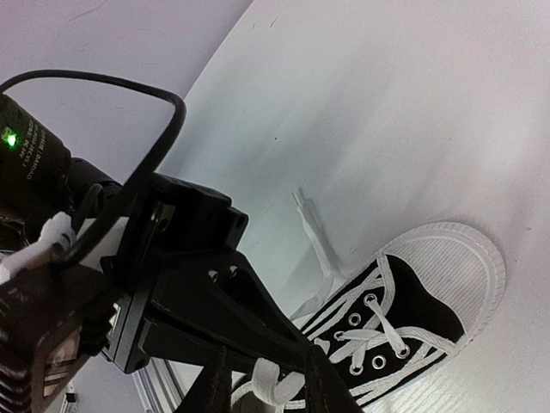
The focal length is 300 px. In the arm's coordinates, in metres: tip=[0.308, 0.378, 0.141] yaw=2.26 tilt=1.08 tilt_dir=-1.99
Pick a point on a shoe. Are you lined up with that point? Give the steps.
Shoe: at (409, 311)
Spot straight below the gripper: (370, 343)
Error right in the image ~ 0.024 m
Error up in the image ~ 0.017 m
Image right, in the arm's axes = (cos(yaw), sin(yaw)) = (cos(2.26), sin(2.26)) = (-0.636, 0.772)
Image up, in the arm's axes = (-sin(yaw), cos(yaw)) = (-0.772, -0.636)
Move = error right * image right + error up * image up = 0.024 * (-0.636, 0.772) + 0.017 * (-0.772, -0.636) = (-0.028, 0.008) m
Target = tip + move = (0.308, 0.378) + (-0.028, 0.008) = (0.280, 0.386) m
Distance to move = sqrt((-0.028)**2 + 0.008**2) = 0.029 m
Lined up (within 0.02 m)? 0.029 >= 0.02, so no
